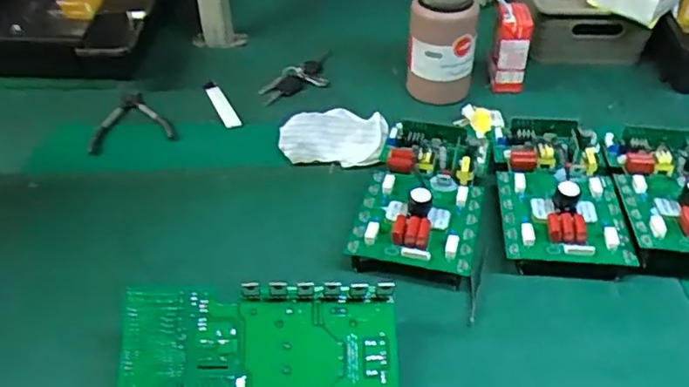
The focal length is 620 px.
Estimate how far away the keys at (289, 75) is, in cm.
91.9
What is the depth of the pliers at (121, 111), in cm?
85.2
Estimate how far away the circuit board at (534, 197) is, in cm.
67.1
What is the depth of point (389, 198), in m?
0.66
